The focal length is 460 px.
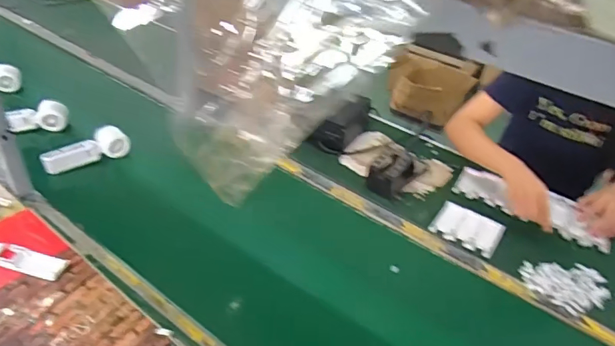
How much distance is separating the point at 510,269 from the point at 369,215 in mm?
282

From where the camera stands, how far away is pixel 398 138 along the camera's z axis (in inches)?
43.97

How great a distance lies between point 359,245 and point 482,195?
1.093 feet

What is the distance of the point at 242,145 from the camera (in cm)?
28.3

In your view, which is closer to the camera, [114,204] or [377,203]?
[377,203]

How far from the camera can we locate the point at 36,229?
2.641ft

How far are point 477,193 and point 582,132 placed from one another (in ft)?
0.916

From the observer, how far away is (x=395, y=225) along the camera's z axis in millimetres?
924

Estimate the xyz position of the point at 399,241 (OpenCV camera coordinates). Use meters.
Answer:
(0.167, 0.125, 0.835)

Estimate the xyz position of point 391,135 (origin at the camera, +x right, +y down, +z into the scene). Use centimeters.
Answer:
(20.5, -9.2, 113.2)

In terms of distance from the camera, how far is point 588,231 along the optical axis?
0.951m

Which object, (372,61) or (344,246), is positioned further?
(344,246)

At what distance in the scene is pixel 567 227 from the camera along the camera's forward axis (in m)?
0.929

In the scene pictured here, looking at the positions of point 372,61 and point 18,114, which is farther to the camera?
point 18,114

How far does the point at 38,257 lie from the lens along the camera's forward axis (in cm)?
75.8

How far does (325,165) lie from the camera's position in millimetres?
1044

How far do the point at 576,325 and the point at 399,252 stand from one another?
31.4 cm

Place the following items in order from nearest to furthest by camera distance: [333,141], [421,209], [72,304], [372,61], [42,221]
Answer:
[372,61] → [72,304] → [42,221] → [421,209] → [333,141]

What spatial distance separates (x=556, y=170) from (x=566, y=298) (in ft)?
1.396

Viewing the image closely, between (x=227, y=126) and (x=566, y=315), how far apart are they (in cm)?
74.9

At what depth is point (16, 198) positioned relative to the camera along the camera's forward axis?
0.865 metres

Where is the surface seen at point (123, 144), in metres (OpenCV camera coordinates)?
(-0.411, -0.063, 1.031)

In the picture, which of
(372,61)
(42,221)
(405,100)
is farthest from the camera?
(405,100)
